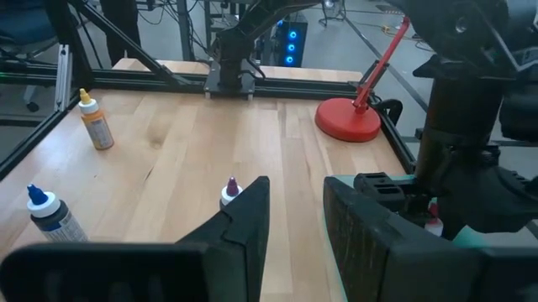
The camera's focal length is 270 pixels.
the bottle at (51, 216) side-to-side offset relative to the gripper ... 26 cm left
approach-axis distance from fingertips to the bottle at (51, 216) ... 17 cm
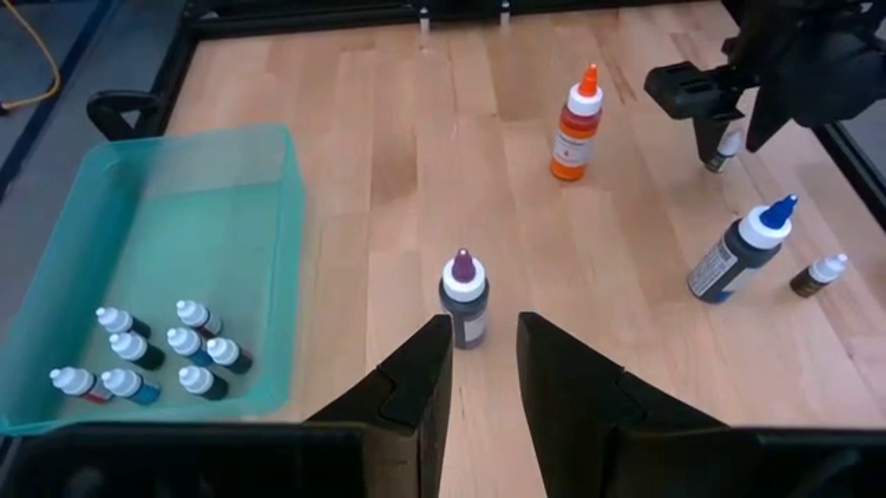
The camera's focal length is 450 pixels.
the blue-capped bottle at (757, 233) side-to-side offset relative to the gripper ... 20 cm right
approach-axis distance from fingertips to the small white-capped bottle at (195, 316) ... 21 cm
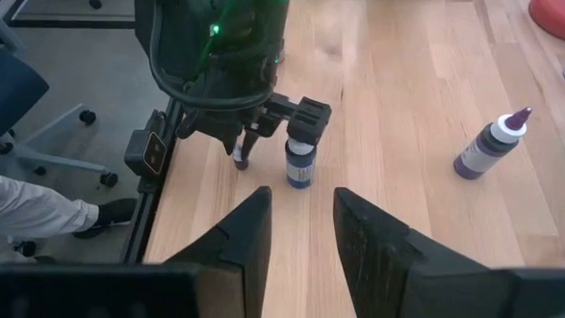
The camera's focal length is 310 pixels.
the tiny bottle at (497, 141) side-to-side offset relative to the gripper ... 23 cm right
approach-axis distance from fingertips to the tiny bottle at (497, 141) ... 22 cm
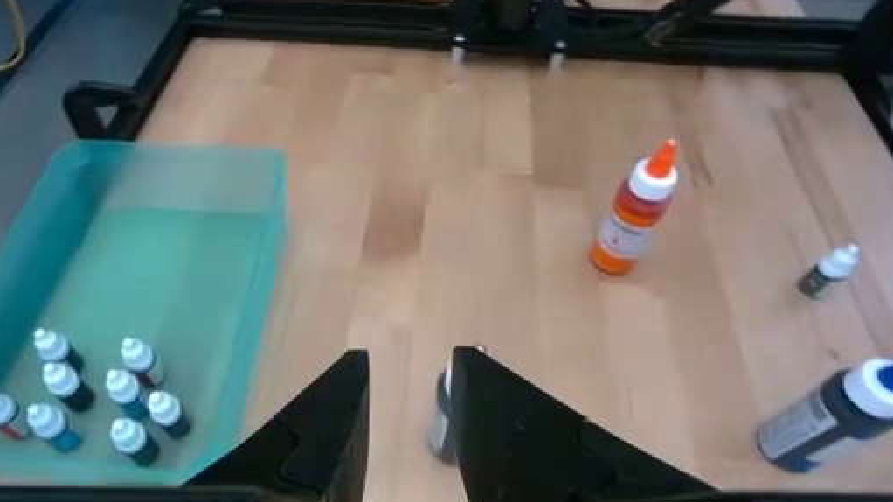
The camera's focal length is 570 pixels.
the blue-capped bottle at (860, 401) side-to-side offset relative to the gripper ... 25 cm right
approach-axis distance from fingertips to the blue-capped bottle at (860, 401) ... 16 cm
